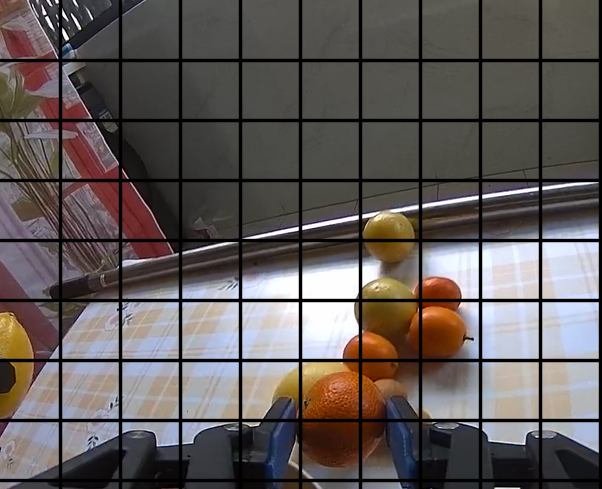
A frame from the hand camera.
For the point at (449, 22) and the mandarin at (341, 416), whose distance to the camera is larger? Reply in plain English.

Probably the point at (449, 22).

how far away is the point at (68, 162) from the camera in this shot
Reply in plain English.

The depth is 930 millimeters.

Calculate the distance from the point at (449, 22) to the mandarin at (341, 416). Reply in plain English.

1300 millimeters or so.

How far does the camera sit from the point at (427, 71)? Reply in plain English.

Somewhere near 1249 millimeters.

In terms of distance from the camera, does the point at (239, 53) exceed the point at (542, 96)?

Yes.

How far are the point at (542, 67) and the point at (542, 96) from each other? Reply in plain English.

My estimate is 96 millimeters.

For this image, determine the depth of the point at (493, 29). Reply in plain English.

About 1099 millimeters from the camera.

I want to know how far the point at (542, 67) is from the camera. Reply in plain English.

It's 1109 millimeters away.

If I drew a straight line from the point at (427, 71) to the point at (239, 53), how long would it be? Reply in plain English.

It comes to 609 millimeters.

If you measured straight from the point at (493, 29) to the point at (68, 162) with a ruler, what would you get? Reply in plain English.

Roughly 1175 millimeters in a straight line.

